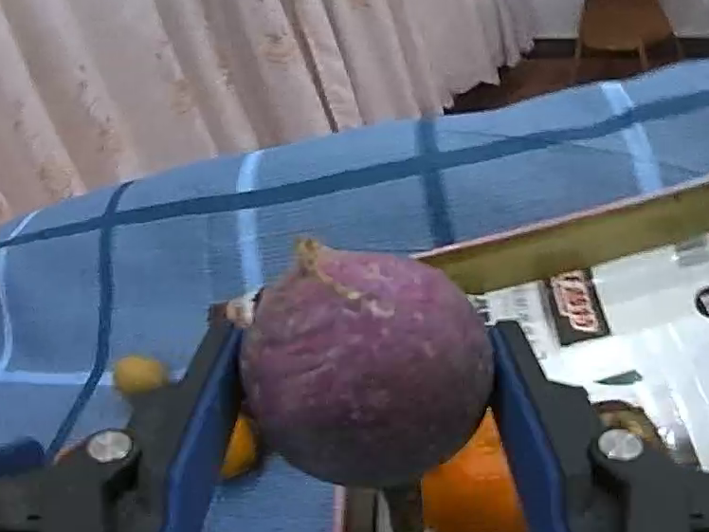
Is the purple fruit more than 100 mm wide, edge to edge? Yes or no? no
